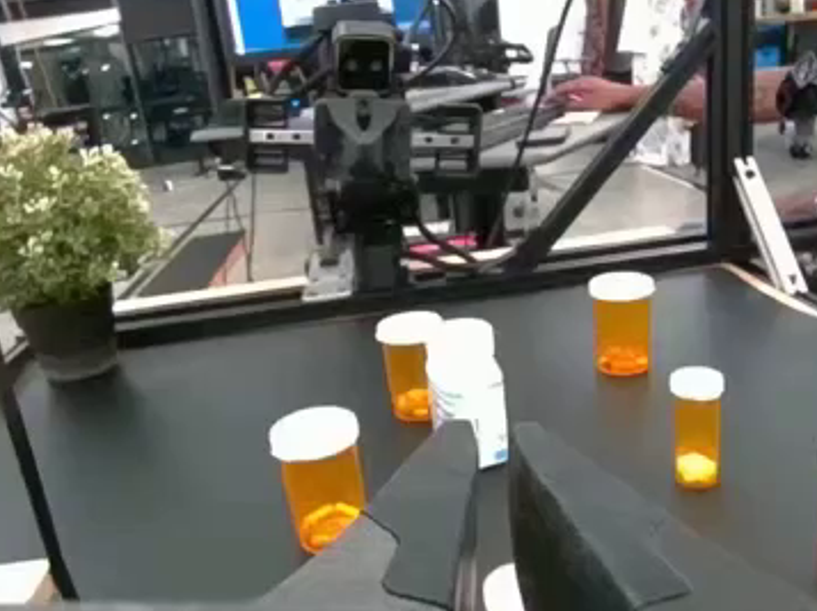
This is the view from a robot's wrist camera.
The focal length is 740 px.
Along the approach direction, how far must the gripper still advance to reach the cap @ (314, 431) (cm)? Round it. Answer in a sentence. Along where the gripper points, the separation between its tips and the cap @ (314, 431) is 24 cm.
How far is the white bottle from the end of the gripper fingers (cm)? Round it. Answer in a sentence. Measured from the fingertips, the white bottle is 32 cm away.
right of the claw: the cap @ (314, 431)? no
